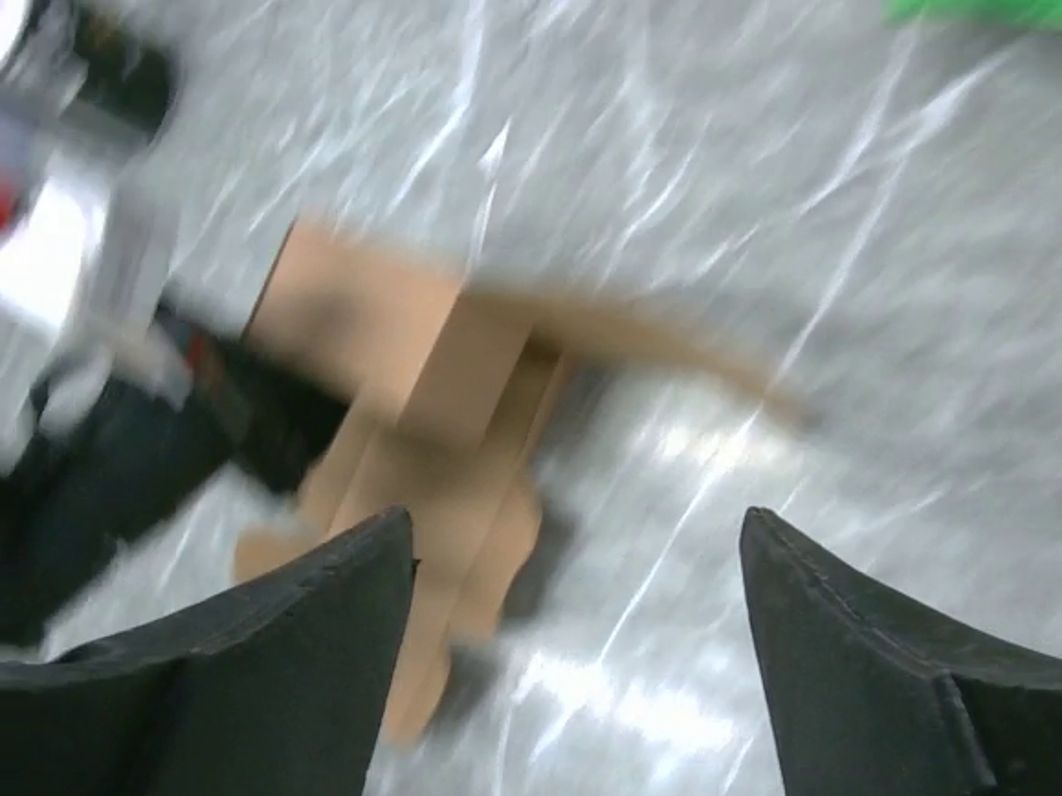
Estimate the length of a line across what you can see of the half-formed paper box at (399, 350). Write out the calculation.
Actual size ≈ 17.8 cm
Endpoints: (295, 226), (540, 519)
Apparent size = √((540 - 295)² + (519 - 226)²) = 382 px
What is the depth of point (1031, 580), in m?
0.273
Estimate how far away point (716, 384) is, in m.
0.336
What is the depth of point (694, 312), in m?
0.346
